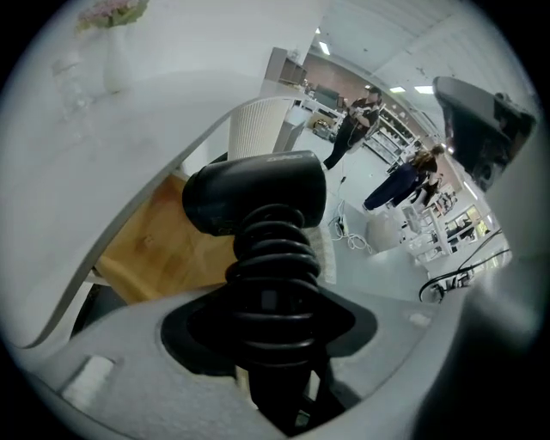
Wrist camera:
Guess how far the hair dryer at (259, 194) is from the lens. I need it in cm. 10.4
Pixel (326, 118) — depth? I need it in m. 2.718
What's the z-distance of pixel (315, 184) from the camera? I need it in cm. 10.2
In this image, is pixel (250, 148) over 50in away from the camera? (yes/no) No.
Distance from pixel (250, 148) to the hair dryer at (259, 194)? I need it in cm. 66.1
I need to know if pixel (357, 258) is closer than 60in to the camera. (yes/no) Yes.
